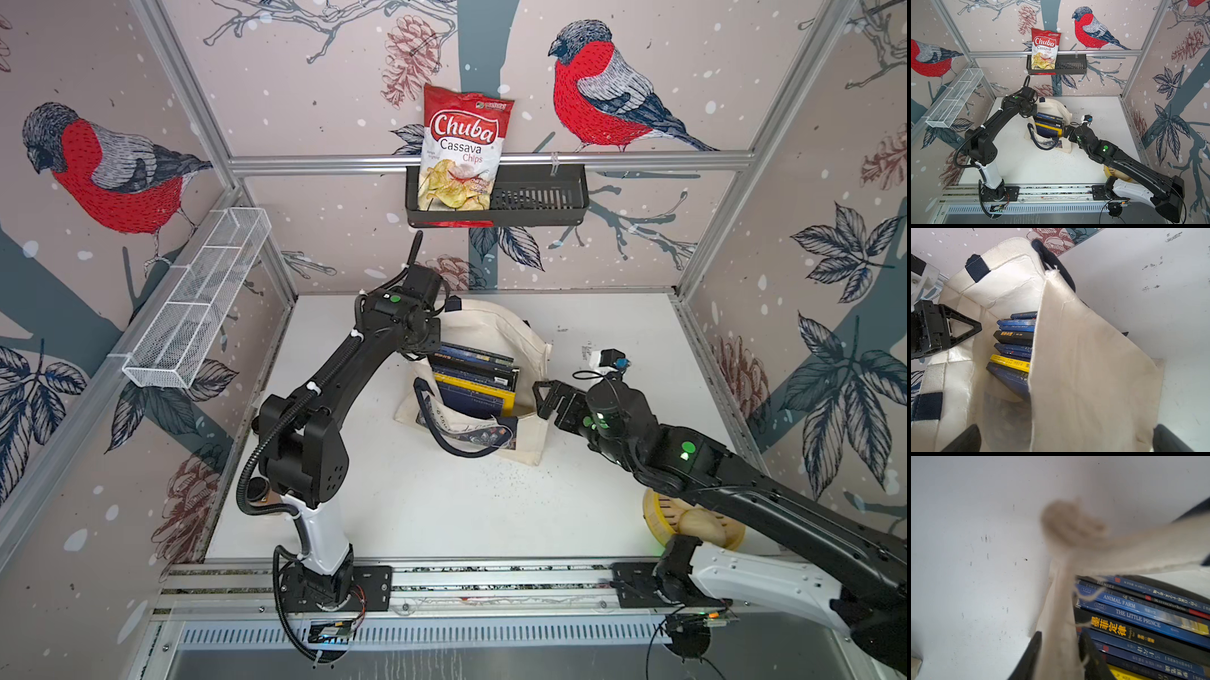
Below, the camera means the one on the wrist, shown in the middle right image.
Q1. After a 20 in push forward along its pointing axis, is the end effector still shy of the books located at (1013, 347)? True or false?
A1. False

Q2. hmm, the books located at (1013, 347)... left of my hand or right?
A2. Left

